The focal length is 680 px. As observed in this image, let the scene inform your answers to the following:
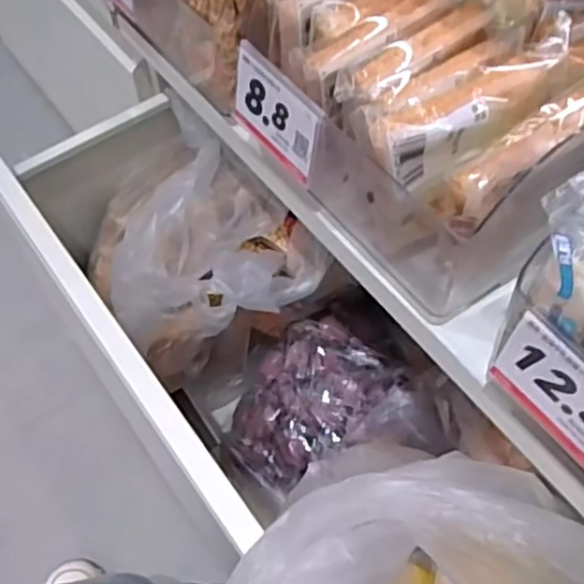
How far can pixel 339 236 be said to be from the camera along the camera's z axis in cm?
53.4

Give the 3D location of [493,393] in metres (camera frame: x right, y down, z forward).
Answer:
(0.133, 0.067, 0.455)

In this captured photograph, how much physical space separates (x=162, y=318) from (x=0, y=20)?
1.017 meters

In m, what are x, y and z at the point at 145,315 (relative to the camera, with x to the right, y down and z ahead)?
(-0.140, 0.023, 0.636)

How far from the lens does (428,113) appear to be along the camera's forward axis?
16.45 inches

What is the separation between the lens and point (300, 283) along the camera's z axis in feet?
2.239

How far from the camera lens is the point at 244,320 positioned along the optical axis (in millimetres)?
769

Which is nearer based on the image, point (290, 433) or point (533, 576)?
point (533, 576)

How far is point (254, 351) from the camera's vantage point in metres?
0.811

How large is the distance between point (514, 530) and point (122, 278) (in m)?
0.395

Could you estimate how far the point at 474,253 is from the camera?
0.496 metres

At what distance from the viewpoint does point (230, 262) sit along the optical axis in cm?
65.5

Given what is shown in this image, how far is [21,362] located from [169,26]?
22.44 inches

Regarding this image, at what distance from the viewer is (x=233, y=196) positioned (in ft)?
2.369

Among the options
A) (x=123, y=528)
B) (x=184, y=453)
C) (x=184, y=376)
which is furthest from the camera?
(x=123, y=528)

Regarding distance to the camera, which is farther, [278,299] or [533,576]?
[278,299]

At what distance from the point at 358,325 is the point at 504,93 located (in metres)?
0.412

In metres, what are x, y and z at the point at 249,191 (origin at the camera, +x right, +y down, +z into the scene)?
(-0.046, -0.107, 0.719)

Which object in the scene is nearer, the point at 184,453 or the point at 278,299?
the point at 184,453

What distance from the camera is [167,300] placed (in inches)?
25.21

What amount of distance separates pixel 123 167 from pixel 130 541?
0.485 meters

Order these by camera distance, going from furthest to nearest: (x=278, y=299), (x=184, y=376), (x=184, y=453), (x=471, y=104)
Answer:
(x=184, y=376) > (x=278, y=299) > (x=184, y=453) > (x=471, y=104)

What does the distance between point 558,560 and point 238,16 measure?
42.6cm
